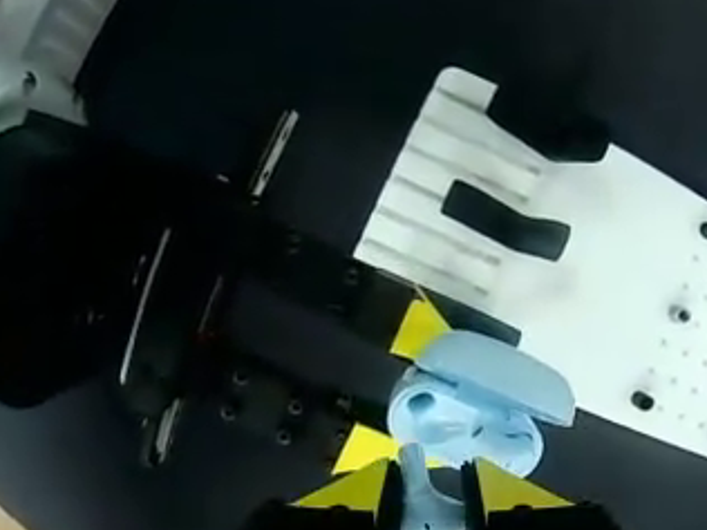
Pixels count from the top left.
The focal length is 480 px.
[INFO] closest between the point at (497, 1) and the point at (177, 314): the point at (177, 314)
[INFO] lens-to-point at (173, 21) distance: 296 millimeters
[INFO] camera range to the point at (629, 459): 253 millimeters
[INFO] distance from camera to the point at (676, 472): 248 millimeters
